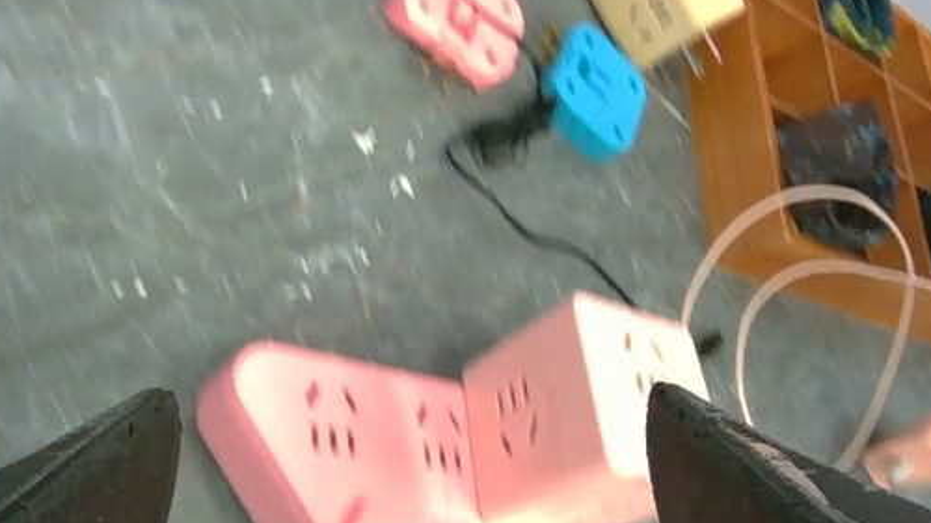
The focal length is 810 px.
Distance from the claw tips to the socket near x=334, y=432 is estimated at 4.1 inches.
